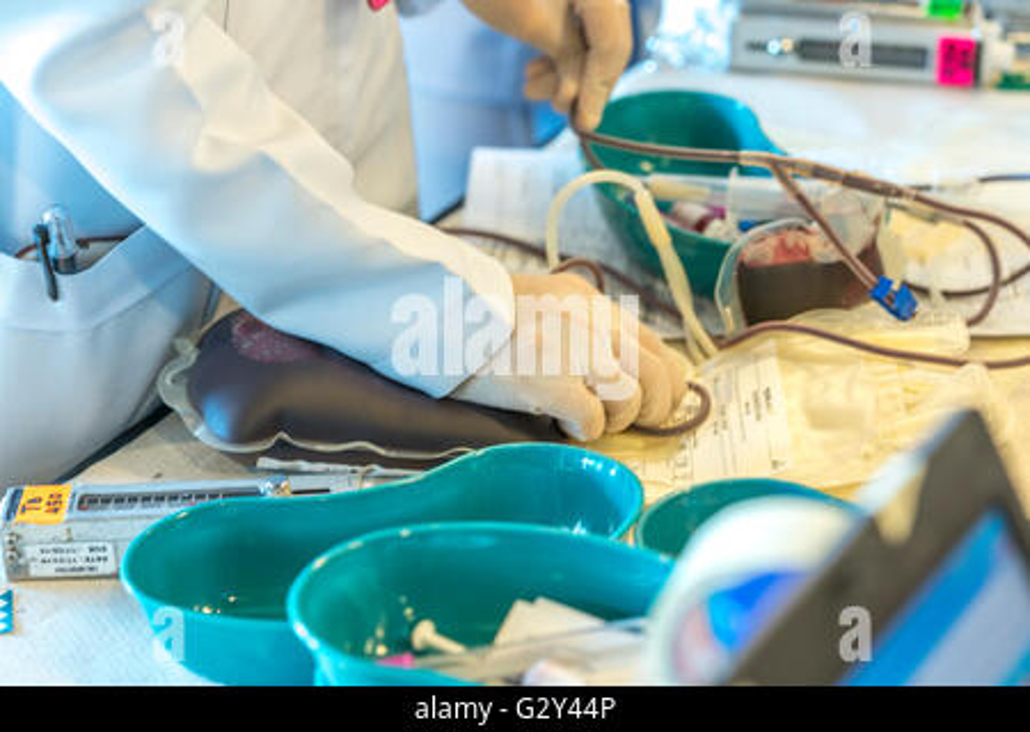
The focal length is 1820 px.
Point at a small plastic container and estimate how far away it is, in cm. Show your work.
Pixel: (282, 536)
Opposite edges: (145, 609), (626, 467)
Apparent span = sqrt((626 - 145)**2 + (609 - 467)**2) = 502 px
Physical span ~ 23.0 cm
Distance from the camera = focal length * physical span / apparent span = 1820 * 23.0 / 502 = 83.4 cm
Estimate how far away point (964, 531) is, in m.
0.642
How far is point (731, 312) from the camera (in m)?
1.034
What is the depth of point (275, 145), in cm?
89.8
